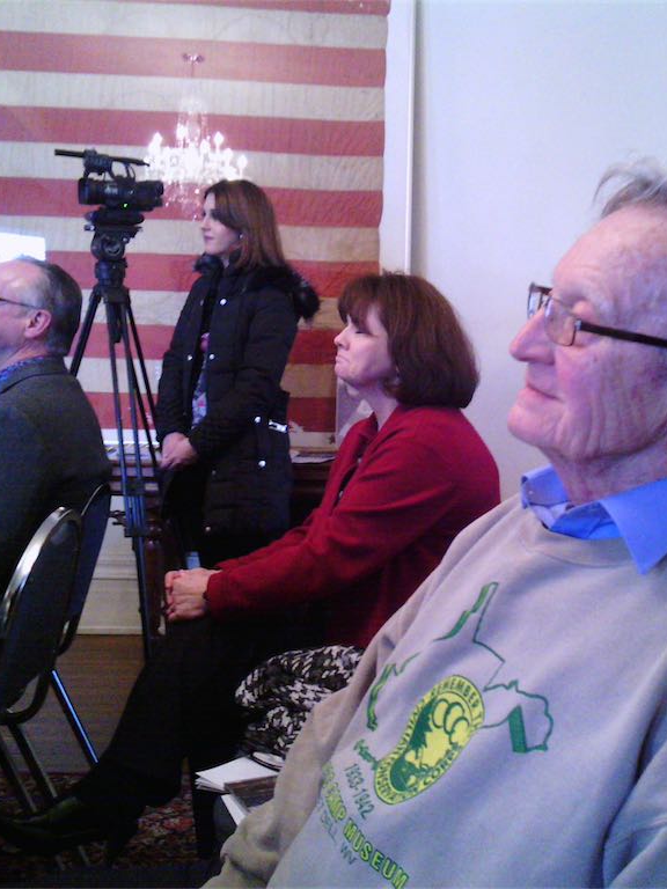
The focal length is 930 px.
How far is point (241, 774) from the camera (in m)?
1.300
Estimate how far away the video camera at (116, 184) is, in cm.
274.2
